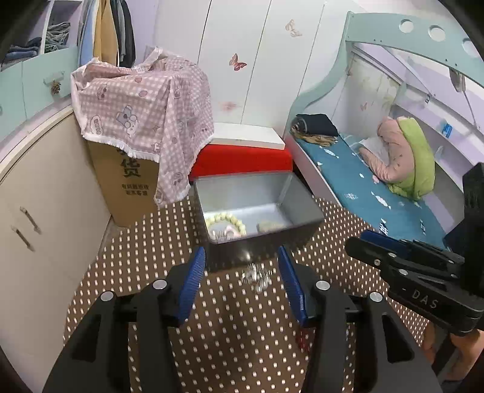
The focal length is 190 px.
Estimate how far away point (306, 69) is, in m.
1.120
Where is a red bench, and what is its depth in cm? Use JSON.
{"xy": [242, 160], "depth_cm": 124.6}
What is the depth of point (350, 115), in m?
1.411
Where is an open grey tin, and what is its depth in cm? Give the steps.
Pixel: (256, 193)
Endpoints: (257, 172), (264, 258)
Size in pixels = sqrt((264 - 257)^2 + (258 - 172)^2) = 86 px
Actual size ≈ 11.3 cm
Depth = focal length * actual size / size in pixels = 190 * 11.3 / 86 = 25.0 cm
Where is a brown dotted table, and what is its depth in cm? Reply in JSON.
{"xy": [135, 257], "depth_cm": 20.0}
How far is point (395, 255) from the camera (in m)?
0.106
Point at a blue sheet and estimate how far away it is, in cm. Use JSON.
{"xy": [363, 181], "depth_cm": 104.5}
